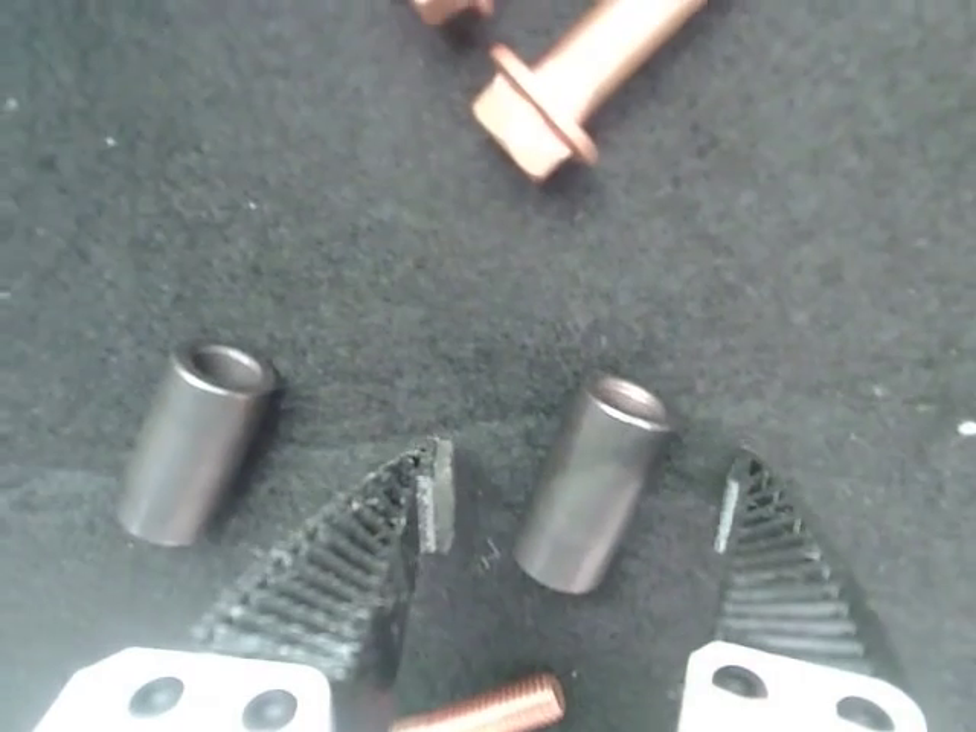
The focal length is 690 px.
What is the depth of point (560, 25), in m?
0.107
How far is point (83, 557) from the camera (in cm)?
15.3
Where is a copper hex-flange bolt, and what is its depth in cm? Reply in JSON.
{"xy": [589, 78], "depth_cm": 10.3}
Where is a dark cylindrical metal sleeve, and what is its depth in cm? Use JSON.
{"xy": [592, 487], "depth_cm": 11.8}
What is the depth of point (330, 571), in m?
0.096
